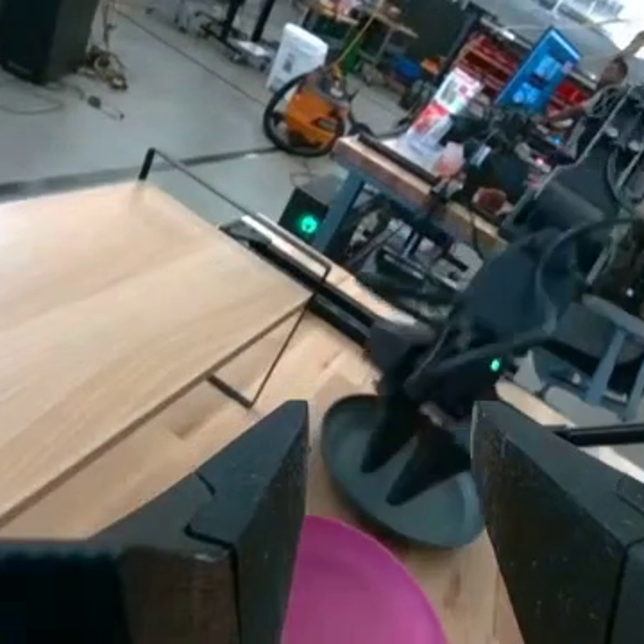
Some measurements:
### Looking through the gripper camera, what's the vertical distance between the gripper's aim line and the pink plate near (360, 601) in centimeters? Say it as you would aloud.
down: thirty-two centimetres

### What's the approach distance from the fingertips to the pink plate in centimeters? Say it as you would aloud.
twenty-seven centimetres

